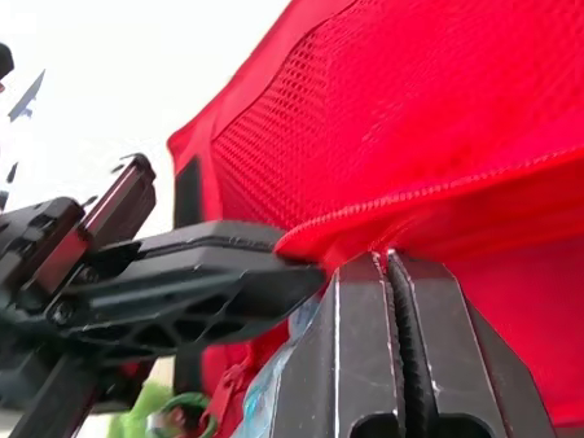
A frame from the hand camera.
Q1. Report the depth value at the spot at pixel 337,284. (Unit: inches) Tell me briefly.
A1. Measured from the camera, the spot at pixel 337,284 is 3 in away.

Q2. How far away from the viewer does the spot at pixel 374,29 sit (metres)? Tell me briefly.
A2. The camera is separated from the spot at pixel 374,29 by 0.16 m.

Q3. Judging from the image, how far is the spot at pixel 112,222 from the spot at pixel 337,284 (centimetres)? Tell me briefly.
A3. Between the spot at pixel 112,222 and the spot at pixel 337,284, the distance is 10 cm.

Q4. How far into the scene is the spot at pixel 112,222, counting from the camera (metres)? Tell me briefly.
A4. The distance between the lens and the spot at pixel 112,222 is 0.16 m.

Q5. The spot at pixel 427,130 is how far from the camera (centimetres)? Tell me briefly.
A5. The camera is separated from the spot at pixel 427,130 by 13 cm.

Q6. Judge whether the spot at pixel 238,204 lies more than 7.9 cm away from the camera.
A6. yes

